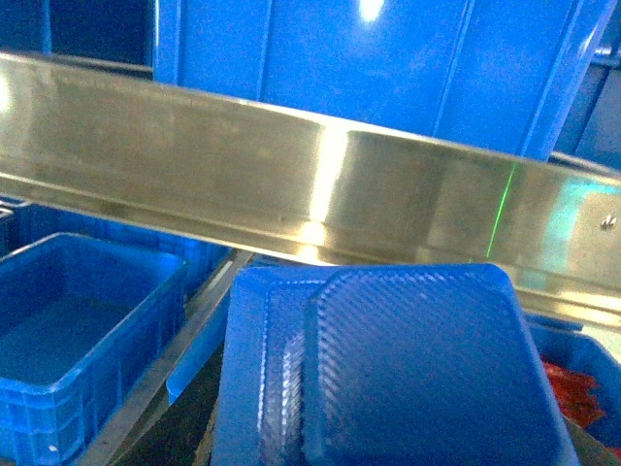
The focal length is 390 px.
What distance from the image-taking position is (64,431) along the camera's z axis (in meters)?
0.519

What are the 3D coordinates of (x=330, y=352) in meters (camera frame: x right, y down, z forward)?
(0.002, 0.018, 0.066)

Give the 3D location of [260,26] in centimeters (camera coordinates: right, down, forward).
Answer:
(-4.1, -14.9, 26.9)

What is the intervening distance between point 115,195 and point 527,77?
11.85 inches

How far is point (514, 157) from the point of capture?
233 mm

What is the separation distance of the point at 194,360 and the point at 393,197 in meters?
0.447

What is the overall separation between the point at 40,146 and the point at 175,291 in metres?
0.555

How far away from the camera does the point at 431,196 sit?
246mm

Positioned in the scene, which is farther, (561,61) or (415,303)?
(561,61)

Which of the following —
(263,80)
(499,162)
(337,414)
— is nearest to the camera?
(337,414)

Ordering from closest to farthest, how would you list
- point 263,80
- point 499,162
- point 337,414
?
point 337,414
point 499,162
point 263,80

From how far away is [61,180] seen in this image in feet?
0.951

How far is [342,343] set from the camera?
0.067 meters

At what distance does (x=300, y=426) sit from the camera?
0.208 feet

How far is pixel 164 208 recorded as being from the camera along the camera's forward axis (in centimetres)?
28.5

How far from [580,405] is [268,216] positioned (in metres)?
0.849

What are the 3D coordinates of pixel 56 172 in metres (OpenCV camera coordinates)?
(-0.193, -0.052, 0.287)

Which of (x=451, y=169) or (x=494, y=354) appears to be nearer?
(x=494, y=354)

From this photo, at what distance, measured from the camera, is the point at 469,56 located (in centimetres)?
26.4

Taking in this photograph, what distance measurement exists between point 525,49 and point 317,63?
0.138m

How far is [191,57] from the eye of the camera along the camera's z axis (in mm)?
285

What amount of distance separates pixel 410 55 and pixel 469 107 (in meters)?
0.054
